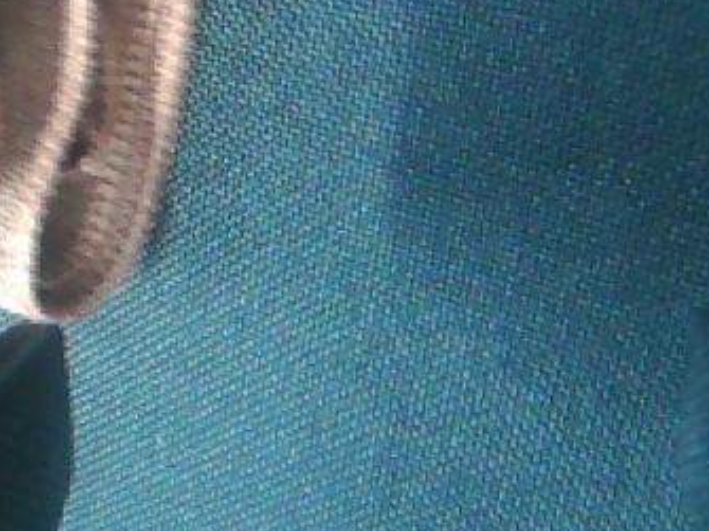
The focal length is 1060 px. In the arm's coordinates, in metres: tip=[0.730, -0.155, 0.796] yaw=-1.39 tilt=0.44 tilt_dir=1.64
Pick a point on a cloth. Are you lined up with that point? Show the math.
Cloth: at (619, 17)
Spot straight below the gripper: (492, 243)
Gap right in the picture ≈ 0.016 m
Gap up in the picture ≈ 0.037 m
Picture right, in the arm's axes = (cos(yaw), sin(yaw)) = (cos(-1.39), sin(-1.39)) = (0.180, -0.984)
Picture up, in the arm's axes = (-sin(yaw), cos(yaw)) = (0.984, 0.180)
Move = gap right × picture right + gap up × picture up = 0.016 × (0.180, -0.984) + 0.037 × (0.984, 0.180) = (0.039, -0.009) m
Target = tip + move = (0.730, -0.155) + (0.039, -0.009) = (0.769, -0.164) m
Distance to move = √(0.039² + (-0.009)²) = 0.040 m
Lined up (within 0.02 m)? 0.040 ≥ 0.02, so no
